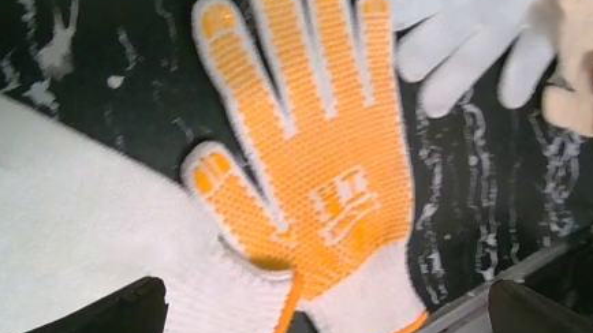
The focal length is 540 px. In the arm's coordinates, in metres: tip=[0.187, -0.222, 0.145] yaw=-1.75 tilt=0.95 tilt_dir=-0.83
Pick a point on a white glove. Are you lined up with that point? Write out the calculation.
White glove: pixel (470, 2)
Where the gripper would land if lowered vertically: (151, 229)
Offset right in the image ≈ 0.222 m
Offset up in the image ≈ 0.131 m
Image right, in the arm's axes = (cos(yaw), sin(yaw)) = (cos(-1.75), sin(-1.75)) = (-0.178, -0.984)
Image up, in the arm's axes = (-sin(yaw), cos(yaw)) = (0.984, -0.178)
Move = offset right × image right + offset up × image up = 0.222 × (-0.178, -0.984) + 0.131 × (0.984, -0.178) = (0.089, -0.242) m
New position = tip + move = (0.187, -0.222) + (0.089, -0.242) = (0.276, -0.464) m
Distance to move = √(0.089² + (-0.242)²) = 0.258 m
Lined up (within 0.02 m)? 0.258 ≥ 0.02, so no
